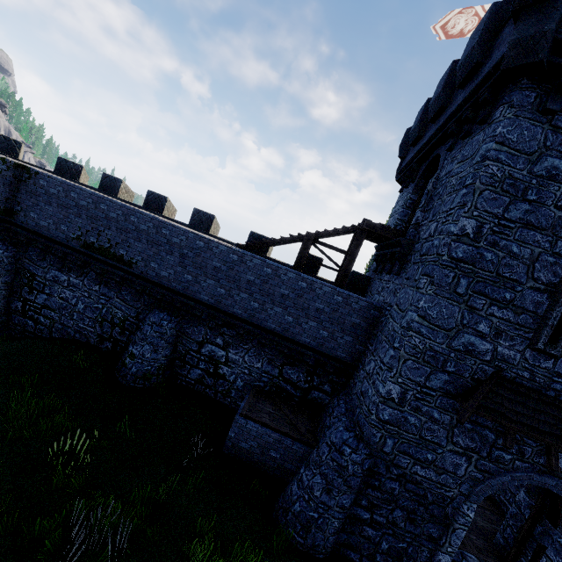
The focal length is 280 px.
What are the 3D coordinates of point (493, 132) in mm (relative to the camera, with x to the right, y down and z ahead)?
(5701, -3985, 7523)

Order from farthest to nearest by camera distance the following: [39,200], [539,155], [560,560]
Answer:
[39,200], [560,560], [539,155]

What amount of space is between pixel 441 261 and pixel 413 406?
4.14 metres

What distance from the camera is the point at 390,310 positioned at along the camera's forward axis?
32.6ft

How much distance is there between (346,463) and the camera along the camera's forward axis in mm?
7898

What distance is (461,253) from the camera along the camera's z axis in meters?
7.54

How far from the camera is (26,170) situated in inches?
488

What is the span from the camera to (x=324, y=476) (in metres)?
7.98

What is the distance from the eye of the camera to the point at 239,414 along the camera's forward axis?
390 inches

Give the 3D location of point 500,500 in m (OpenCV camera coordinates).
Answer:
(9.39, 9.42, 12.04)

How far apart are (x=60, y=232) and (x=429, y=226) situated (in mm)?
14988

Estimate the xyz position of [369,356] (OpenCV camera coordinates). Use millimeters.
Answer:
(3204, 2758, 10203)

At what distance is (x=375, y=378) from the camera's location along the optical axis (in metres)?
8.76

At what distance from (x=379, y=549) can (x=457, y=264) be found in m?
8.16

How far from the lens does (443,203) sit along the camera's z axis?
893 centimetres

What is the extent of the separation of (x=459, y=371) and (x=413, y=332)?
1605 mm

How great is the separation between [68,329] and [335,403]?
1248 centimetres

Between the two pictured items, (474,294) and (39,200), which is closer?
(474,294)

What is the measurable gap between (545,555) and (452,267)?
9.05 m

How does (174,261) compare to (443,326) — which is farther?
(174,261)

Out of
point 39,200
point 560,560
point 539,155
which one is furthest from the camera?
point 39,200

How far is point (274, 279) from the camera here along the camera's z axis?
1134 centimetres

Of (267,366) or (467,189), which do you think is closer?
(467,189)
